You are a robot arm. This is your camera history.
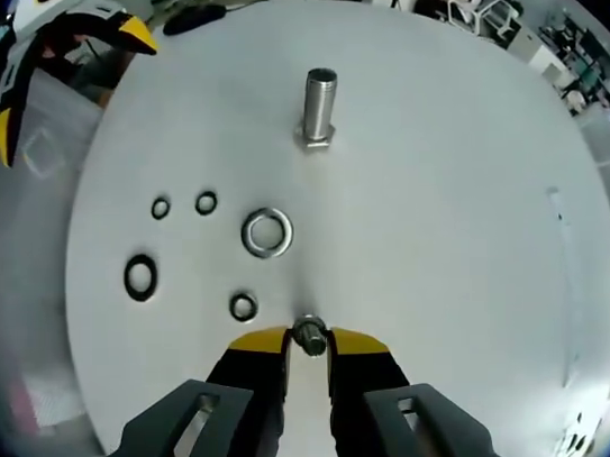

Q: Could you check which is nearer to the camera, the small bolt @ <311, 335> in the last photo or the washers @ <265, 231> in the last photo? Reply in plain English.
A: The small bolt is closer.
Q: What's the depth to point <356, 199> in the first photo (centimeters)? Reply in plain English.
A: It's 17.0 cm away.
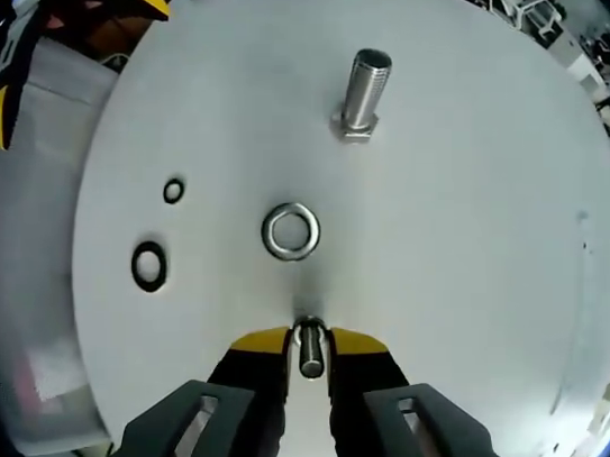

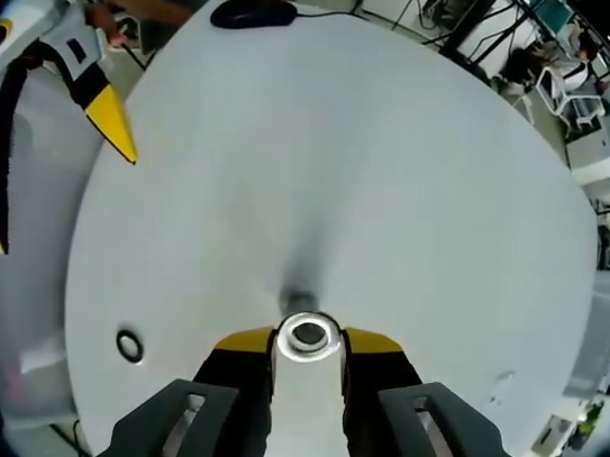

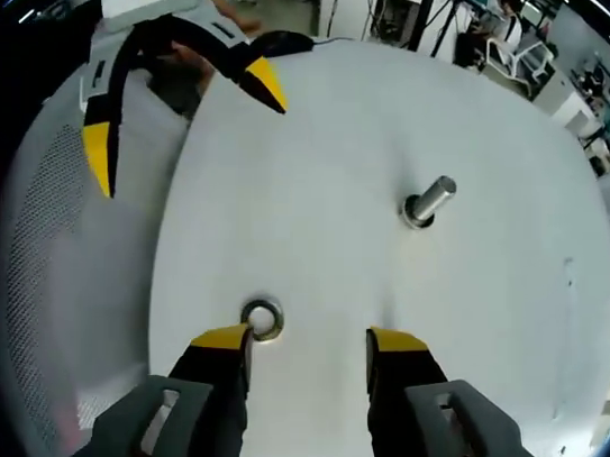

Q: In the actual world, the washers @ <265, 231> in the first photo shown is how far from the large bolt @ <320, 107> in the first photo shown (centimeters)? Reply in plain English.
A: approx 9.1 cm
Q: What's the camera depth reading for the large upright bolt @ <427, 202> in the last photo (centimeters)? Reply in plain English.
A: About 18.4 cm.
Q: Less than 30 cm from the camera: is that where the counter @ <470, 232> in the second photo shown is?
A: yes
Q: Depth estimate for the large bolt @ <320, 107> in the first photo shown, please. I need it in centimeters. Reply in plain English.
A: The depth is 14.1 cm.
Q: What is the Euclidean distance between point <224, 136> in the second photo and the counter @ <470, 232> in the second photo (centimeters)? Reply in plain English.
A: About 19.1 cm.
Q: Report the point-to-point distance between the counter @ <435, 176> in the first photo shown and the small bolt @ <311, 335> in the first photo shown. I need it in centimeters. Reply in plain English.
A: Estimated: 16.1 cm.
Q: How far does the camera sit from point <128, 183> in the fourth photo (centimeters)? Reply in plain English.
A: The camera is 19.3 cm from point <128, 183> in the fourth photo.
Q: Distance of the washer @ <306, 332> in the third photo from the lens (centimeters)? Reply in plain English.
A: I'd estimate 12.3 cm.
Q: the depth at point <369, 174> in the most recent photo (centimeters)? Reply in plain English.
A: It's roughly 24.0 cm from the lens.
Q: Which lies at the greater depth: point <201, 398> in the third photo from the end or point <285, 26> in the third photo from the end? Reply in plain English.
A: Farther: point <285, 26> in the third photo from the end
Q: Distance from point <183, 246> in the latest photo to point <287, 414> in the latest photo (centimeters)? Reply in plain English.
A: Best guess: 18.2 cm.
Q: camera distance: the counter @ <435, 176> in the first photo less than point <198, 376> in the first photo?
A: no
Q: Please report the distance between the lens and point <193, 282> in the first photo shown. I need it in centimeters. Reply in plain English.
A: The camera is 14.7 cm from point <193, 282> in the first photo shown.
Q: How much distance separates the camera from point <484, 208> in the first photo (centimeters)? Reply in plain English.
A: Somewhere near 17.5 cm.
